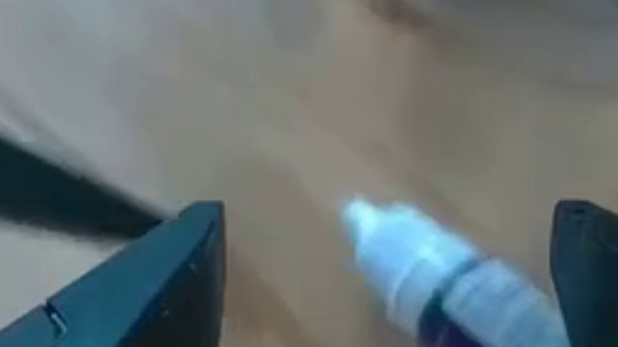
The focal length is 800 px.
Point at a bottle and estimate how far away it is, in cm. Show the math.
Position in the image: (472, 311)
Opposite edges: (418, 344), (499, 262)
Apparent span = sqrt((499 - 418)^2 + (344 - 262)^2) = 115 px
Real span: about 1.8 cm
Distance = focal length * real span / apparent span = 800 * 1.8 / 115 = 12.5 cm
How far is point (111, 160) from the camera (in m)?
0.193
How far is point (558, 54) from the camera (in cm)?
14.1
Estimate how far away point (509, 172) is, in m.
0.140
